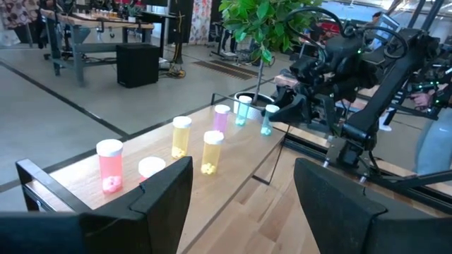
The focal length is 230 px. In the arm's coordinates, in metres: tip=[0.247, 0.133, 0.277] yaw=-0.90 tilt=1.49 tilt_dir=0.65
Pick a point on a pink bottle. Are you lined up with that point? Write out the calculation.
Pink bottle: at (109, 147)
Going straight down, the gripper lands: below the image
Offset right in the image ≈ -0.127 m
Offset up in the image ≈ 0.125 m
Image right, in the arm's axes = (cos(yaw), sin(yaw)) = (cos(-0.90), sin(-0.90)) = (0.622, -0.783)
Image up, in the arm's axes = (-sin(yaw), cos(yaw)) = (0.783, 0.622)
Move = offset right · image right + offset up · image up = -0.127 · (0.622, -0.783) + 0.125 · (0.783, 0.622) = (0.019, 0.177) m
Goal = tip + move = (0.247, 0.133) + (0.019, 0.177) = (0.266, 0.310) m
Length of the move = √(0.019² + 0.177²) = 0.178 m
Lined up (within 0.02 m)? 0.178 ≥ 0.02, so no
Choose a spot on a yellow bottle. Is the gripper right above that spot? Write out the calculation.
Yellow bottle: at (214, 137)
Going straight down, the gripper lands: below the image
Offset right in the image ≈ -0.015 m
Offset up in the image ≈ 0.185 m
Image right, in the arm's axes = (cos(yaw), sin(yaw)) = (cos(-0.90), sin(-0.90)) = (0.622, -0.783)
Image up, in the arm's axes = (-sin(yaw), cos(yaw)) = (0.783, 0.622)
Move = offset right · image right + offset up · image up = -0.015 · (0.622, -0.783) + 0.185 · (0.783, 0.622) = (0.136, 0.127) m
Goal = tip + move = (0.247, 0.133) + (0.136, 0.127) = (0.383, 0.260) m
Length of the move = √(0.136² + 0.127²) = 0.186 m
Lined up (within 0.02 m)? 0.186 ≥ 0.02, so no
